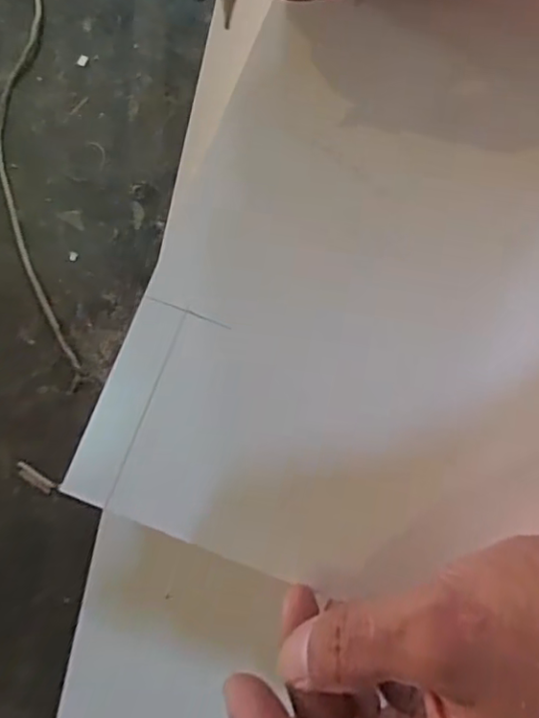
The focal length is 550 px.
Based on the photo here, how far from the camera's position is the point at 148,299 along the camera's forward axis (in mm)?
252

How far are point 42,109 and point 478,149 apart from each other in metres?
1.106

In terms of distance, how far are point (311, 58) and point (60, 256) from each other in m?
0.999

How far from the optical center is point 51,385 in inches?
45.87

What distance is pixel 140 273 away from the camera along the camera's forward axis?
1.126 m

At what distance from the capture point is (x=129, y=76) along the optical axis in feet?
3.460

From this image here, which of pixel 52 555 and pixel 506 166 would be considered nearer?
pixel 506 166

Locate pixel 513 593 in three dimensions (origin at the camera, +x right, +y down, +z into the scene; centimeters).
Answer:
(8.0, 6.7, 19.4)

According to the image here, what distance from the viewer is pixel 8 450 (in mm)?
1194

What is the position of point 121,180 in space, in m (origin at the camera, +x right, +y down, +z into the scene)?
(-0.286, -0.371, 1.095)

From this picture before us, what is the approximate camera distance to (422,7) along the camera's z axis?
0.205m

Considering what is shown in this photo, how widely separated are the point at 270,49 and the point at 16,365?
1.053 meters

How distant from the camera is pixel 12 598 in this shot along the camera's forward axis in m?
1.245

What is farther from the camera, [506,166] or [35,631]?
[35,631]

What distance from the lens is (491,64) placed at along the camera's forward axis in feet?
0.686

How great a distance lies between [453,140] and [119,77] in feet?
3.427

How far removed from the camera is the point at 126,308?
1.134 meters

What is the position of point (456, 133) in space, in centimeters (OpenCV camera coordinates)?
(8.3, -10.1, 21.6)

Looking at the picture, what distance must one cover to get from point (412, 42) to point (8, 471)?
3.761ft

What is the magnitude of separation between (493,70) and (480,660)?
216 mm
